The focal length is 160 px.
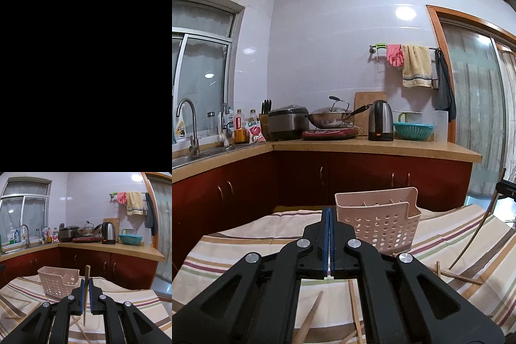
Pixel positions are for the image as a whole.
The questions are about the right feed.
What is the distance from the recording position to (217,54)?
2.981 feet

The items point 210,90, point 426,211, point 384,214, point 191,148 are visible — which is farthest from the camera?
point 210,90

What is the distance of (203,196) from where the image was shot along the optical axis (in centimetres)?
47.4

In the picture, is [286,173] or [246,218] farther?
[286,173]

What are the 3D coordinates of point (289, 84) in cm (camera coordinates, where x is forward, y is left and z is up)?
(136.6, 51.6, 86.0)

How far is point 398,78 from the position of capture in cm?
107.8

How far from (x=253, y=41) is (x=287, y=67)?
52.9 cm

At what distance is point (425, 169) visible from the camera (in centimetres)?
67.6

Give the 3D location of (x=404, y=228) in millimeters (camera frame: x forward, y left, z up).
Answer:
(310, -127, -117)

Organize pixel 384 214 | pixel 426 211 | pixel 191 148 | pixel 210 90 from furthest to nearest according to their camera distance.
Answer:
pixel 210 90 → pixel 191 148 → pixel 426 211 → pixel 384 214

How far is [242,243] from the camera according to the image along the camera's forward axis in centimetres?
34.0

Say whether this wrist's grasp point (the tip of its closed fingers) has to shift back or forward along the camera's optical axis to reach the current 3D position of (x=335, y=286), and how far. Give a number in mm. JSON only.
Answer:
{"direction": "forward", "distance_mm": 124}

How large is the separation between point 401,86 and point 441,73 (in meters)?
0.35

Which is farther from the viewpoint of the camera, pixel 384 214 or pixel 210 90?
pixel 210 90

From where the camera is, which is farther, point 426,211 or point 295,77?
point 295,77

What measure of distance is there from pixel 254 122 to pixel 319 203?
0.79 metres

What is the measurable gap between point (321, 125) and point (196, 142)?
855 mm

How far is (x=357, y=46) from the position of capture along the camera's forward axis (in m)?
1.08

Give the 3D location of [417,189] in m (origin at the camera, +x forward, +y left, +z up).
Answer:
(0.713, -0.351, -0.084)

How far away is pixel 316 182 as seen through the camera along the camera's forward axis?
87.9 centimetres

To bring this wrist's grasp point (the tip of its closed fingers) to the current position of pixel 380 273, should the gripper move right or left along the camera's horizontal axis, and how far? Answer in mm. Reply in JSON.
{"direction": "right", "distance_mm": 29}

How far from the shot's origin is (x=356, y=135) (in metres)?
1.12

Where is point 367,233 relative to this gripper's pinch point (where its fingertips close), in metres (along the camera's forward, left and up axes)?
(0.168, -0.060, -0.084)

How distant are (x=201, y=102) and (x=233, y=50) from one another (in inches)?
23.35

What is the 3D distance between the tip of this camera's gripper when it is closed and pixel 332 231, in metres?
0.04

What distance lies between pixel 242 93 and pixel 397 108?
1364 mm

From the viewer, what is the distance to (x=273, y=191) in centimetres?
94.4
